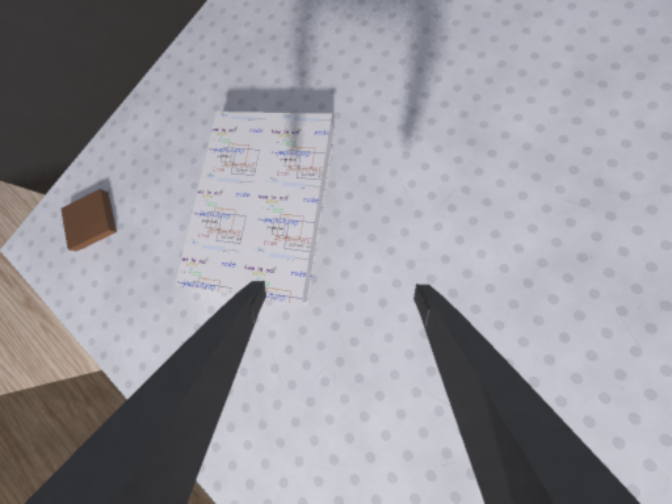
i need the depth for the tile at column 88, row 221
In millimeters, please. Depth: 294 mm.
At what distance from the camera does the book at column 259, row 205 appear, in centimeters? The book at column 259, row 205 sits about 24.9 cm away.
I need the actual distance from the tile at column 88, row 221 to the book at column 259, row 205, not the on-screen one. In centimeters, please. That's roughly 20.7 cm.
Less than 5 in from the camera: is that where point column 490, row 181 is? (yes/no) no
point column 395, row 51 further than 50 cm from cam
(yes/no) no
